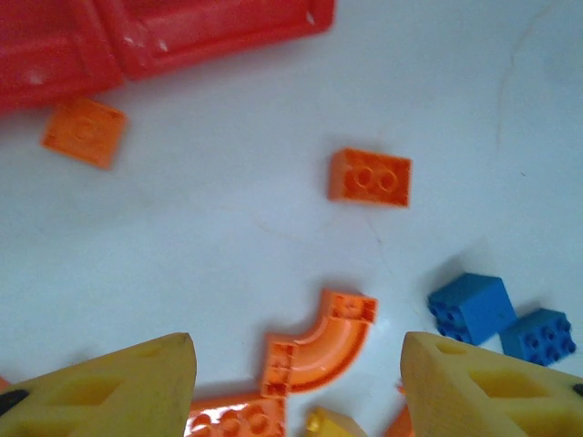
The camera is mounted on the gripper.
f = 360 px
(1) depth from camera for the point at (561, 229)
I need it in inches.
Solution: 11.6
(2) depth from camera for the point at (61, 89)
I need it in inches.
Solution: 6.5
(3) depth from camera for the point at (175, 139)
I need it in inches.
Solution: 8.2
(4) depth from camera for the point at (157, 253)
I need it in inches.
Solution: 8.0
(5) depth from camera for the point at (325, 396)
I need it in inches.
Solution: 9.0
(6) depth from camera for the point at (365, 109)
I need it in inches.
Solution: 9.7
